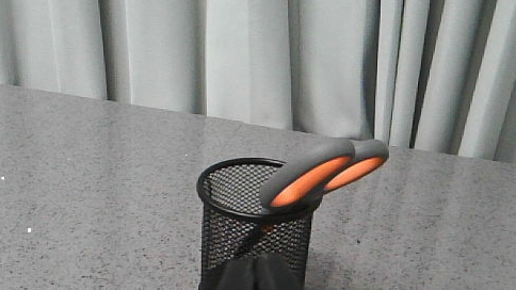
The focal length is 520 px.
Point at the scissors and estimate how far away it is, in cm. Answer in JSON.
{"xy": [337, 162], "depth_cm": 29.1}
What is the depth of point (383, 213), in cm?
54.4
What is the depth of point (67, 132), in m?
0.670
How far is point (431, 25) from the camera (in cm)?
69.0
